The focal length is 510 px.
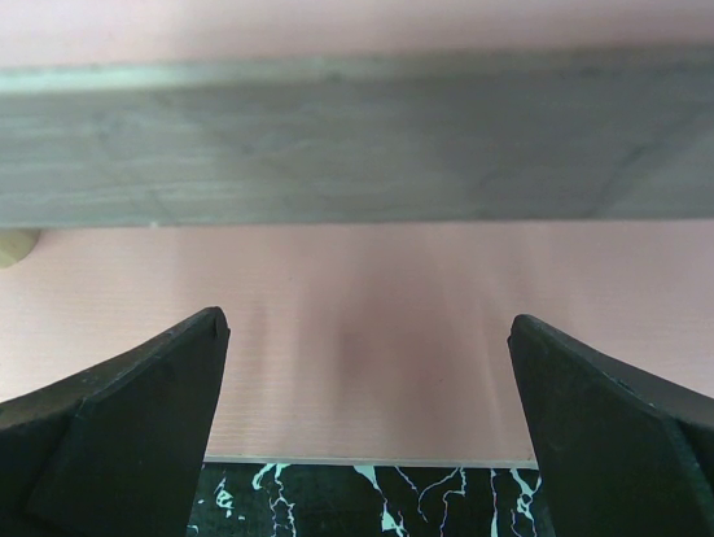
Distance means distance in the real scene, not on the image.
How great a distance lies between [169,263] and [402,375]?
0.111 m

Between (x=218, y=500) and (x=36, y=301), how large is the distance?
0.371ft

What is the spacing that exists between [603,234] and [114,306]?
0.208 metres

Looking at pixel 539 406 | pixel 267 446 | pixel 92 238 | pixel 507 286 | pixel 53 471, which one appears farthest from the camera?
pixel 92 238

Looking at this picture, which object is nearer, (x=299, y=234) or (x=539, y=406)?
(x=539, y=406)

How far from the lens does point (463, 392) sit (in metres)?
0.188

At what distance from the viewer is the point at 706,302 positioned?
196mm

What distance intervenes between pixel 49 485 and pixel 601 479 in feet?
0.291

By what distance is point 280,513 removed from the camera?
7.62 inches

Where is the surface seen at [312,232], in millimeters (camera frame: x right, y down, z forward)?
(-19, -16, 223)

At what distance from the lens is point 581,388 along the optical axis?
0.098 metres

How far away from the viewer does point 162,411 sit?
109mm

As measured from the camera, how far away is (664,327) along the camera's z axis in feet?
0.632

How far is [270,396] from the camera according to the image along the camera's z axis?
19.3 cm

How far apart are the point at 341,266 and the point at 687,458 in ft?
0.526

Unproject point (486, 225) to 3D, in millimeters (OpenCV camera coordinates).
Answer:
(56, -19, 220)

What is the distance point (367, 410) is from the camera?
0.188 meters

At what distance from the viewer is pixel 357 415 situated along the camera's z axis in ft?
0.615

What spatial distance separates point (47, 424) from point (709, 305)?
221 millimetres

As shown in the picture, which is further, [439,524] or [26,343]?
[26,343]

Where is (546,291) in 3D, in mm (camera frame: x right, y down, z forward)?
(77, 9, 204)

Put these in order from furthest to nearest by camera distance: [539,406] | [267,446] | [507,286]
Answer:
1. [507,286]
2. [267,446]
3. [539,406]
